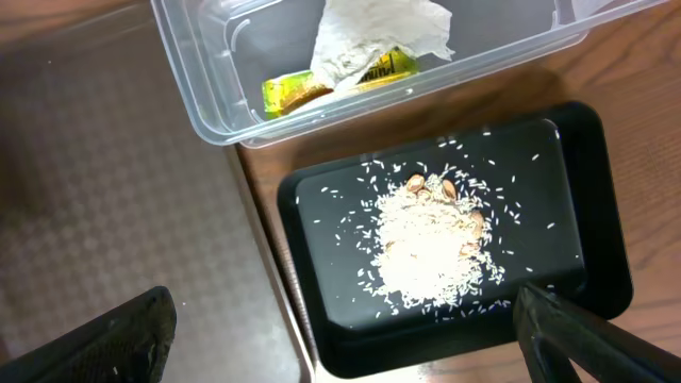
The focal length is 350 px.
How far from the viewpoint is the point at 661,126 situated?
1.035 ft

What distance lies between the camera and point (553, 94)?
0.314m

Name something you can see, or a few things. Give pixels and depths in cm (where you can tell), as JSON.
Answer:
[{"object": "white paper", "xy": [379, 31], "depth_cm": 28.6}, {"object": "clear tub", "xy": [213, 96]}, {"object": "rice scraps", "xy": [432, 245], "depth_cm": 32.3}, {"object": "green wrapper", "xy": [303, 95], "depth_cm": 29.2}, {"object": "black tray", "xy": [331, 340], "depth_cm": 33.2}]

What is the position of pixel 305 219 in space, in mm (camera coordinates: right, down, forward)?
(-29, 28, 326)

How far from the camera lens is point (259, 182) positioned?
32.5 cm

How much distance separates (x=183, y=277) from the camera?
332mm

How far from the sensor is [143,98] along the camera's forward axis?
31.8cm

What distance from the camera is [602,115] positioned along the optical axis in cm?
31.5

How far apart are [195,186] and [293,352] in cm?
18.7

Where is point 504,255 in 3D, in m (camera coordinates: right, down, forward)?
(0.159, 0.062, 0.325)

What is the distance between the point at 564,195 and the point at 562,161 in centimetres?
3.2

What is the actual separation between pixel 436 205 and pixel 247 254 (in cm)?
18.4

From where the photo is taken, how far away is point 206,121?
218 mm

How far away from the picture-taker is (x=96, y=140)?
322 mm

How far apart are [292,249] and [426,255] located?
0.411 feet
